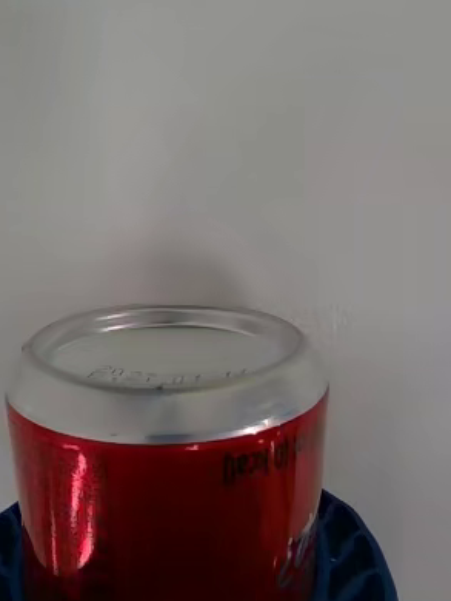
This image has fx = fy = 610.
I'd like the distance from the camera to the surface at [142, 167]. 13.0 centimetres
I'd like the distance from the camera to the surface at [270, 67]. 12.8 centimetres
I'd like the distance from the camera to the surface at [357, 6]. 12.8 centimetres
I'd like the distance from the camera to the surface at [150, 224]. 13.2 centimetres
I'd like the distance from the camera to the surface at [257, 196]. 13.2 centimetres
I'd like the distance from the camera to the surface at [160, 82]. 12.7 centimetres
